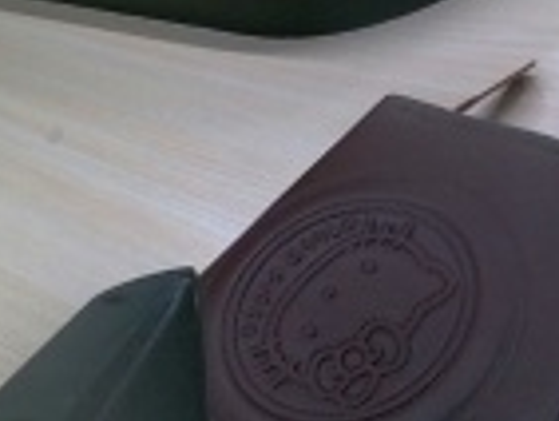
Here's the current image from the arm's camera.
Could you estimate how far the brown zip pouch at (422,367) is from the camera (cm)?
It's roughly 14.1 cm from the lens.
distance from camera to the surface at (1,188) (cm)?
Depth: 27.1 cm.
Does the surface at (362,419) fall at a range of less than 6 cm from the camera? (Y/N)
N
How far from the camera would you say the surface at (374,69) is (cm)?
The camera is 23.6 cm from the surface at (374,69).
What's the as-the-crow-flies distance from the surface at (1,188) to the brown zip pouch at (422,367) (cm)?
About 16.9 cm.
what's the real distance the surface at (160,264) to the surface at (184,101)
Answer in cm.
Somewhere around 6.0 cm.
